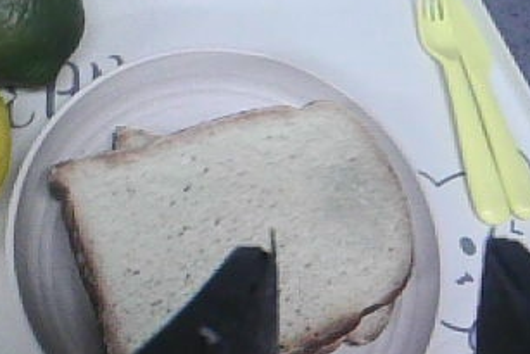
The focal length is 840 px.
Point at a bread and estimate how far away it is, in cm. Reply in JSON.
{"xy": [157, 208], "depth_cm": 33.8}
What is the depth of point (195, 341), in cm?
8.7
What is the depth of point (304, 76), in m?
0.435
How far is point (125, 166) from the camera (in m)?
0.341
